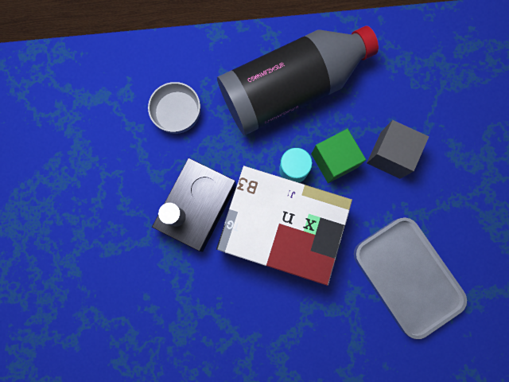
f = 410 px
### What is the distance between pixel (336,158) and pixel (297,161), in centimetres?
4cm

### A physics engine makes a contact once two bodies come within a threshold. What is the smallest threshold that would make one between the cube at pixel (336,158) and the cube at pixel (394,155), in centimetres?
1cm

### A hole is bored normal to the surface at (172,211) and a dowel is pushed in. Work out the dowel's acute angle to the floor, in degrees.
90 degrees

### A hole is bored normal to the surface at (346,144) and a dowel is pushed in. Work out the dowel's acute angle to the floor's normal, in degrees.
0 degrees

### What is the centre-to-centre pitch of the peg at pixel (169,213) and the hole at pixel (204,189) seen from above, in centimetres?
4cm

